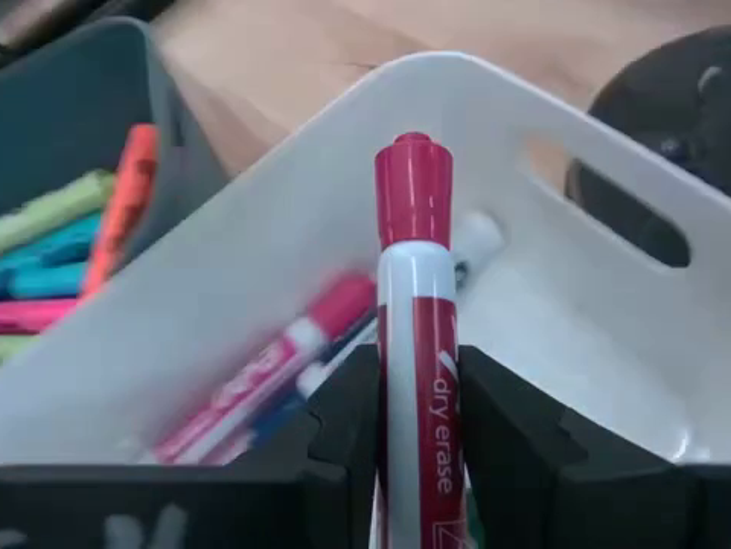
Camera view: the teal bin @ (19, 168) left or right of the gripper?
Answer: Left
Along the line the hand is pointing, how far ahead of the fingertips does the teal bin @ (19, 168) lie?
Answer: About 15.5 centimetres
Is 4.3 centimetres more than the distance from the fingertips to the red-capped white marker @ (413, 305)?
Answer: Yep
